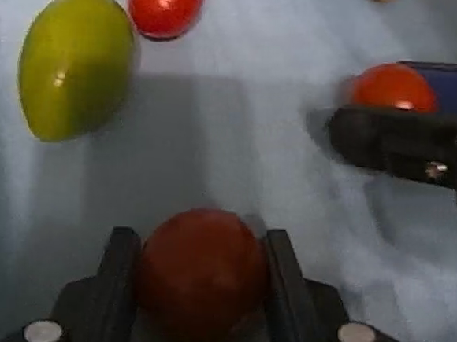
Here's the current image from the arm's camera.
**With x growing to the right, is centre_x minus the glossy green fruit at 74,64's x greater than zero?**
yes

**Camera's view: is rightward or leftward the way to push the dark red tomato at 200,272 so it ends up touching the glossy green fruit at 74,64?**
leftward

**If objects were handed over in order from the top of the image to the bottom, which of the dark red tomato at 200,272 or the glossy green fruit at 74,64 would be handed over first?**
the glossy green fruit

